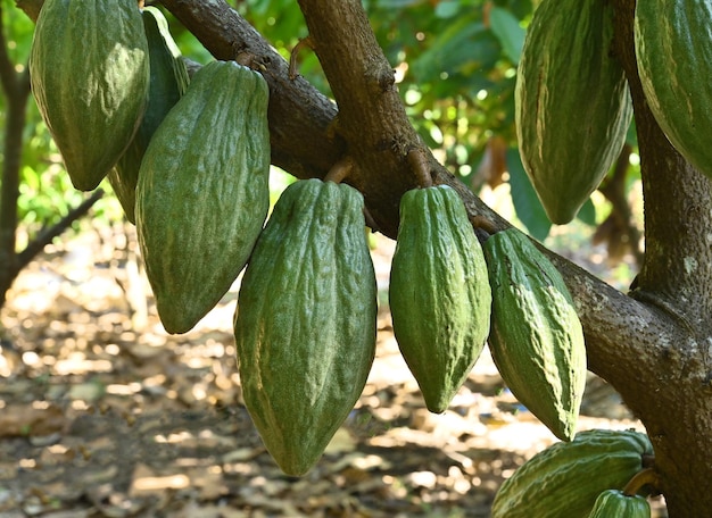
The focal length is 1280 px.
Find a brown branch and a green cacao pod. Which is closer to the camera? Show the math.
Brown branch: pixel (56, 230), depth ≈ 158.3 cm
Green cacao pod: pixel (307, 320), depth ≈ 80.9 cm
Compare the depths: 80.9 < 158.3
Answer: green cacao pod
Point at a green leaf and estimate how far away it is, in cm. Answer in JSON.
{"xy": [526, 198], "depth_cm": 142.5}
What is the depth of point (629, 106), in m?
0.937
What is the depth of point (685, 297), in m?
0.975
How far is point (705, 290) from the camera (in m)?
0.980
